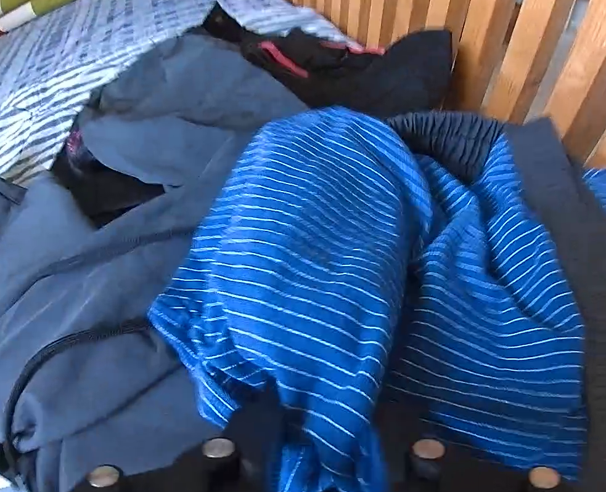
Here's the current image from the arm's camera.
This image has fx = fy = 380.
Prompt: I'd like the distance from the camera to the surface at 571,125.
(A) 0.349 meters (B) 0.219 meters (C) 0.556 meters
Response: B

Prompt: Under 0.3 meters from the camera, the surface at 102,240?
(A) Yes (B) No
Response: A

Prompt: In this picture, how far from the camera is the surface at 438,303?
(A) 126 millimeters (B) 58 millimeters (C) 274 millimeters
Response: A

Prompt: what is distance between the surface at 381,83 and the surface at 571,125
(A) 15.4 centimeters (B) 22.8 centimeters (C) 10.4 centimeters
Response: A

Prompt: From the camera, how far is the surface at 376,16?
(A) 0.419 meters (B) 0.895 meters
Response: A

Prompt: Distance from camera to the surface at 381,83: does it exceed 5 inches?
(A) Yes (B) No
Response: A

